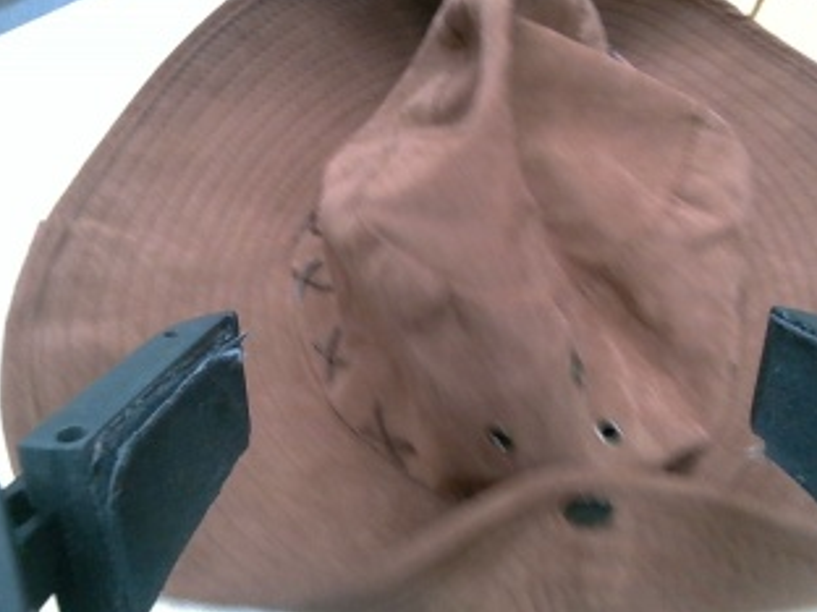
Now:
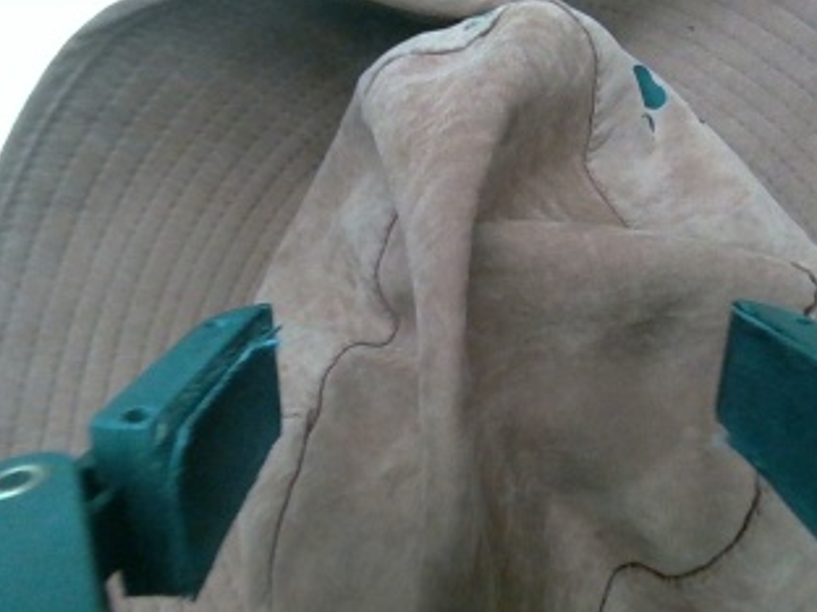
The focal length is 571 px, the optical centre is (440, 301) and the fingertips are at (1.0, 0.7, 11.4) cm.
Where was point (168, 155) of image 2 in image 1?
[282, 78]
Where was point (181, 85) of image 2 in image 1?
[306, 33]
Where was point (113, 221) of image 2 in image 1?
[234, 111]
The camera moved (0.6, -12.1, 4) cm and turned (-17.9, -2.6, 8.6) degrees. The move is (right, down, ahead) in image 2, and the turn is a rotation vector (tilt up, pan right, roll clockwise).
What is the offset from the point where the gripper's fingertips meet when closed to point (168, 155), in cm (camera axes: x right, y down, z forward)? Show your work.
Same point in image 1: (282, 78)
Lens distortion: small
Without the rotation = (282, 78) rotated by (17.9, 2.6, -8.6) degrees = (231, -127)
Disparity in y = -127 - 155 = -282 px
Pixels from centre = -127 - 301 = -428 px
Depth = (focal length * move down - pixels from centre * move ahead) / disparity = (571 * (-12.1) - (-428) * 4) / (-282) = (-6909.1 - (-1712)) / (-282) = -5197.1 / (-282) = 18.4 cm
Right of the camera = (x - centre x) * depth / focal length = (168 - 440) * 18.4 / 571 = -8.8 cm
Down from the camera = (y - centre y) * depth / focal length = (155 - 301) * 18.4 / 571 = -4.7 cm
From the fingertips = (right, down, depth) - fingertips = (-8.8, -4.7, 18.4) - (1.0, 0.7, 11.4) = (-9.8, -5.4, 7.0) cm
Would closing now pinch that exact spot? no
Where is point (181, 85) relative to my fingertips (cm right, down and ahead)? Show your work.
Same point in image 1: (306, 33)
Lens distortion: small
Without the rotation = (306, 33) rotated by (17.9, 2.6, -8.6) degrees = (244, -196)
Disparity in y = -196 - 85 = -281 px
Pixels from centre = -196 - 301 = -497 px
Depth = (focal length * move down - pixels from centre * move ahead) / disparity = (571 * (-12.1) - (-497) * 4) / (-281) = (-6909.1 - (-1988)) / (-281) = -4921.1 / (-281) = 17.5 cm
Right of the camera = (x - centre x) * depth / focal length = (181 - 440) * 17.5 / 571 = -7.9 cm
Down from the camera = (y - centre y) * depth / focal length = (85 - 301) * 17.5 / 571 = -6.6 cm
From the fingertips = (right, down, depth) - fingertips = (-7.9, -6.6, 17.5) - (1.0, 0.7, 11.4) = (-8.9, -7.3, 6.1) cm
Would closing now pinch that exact spot? no
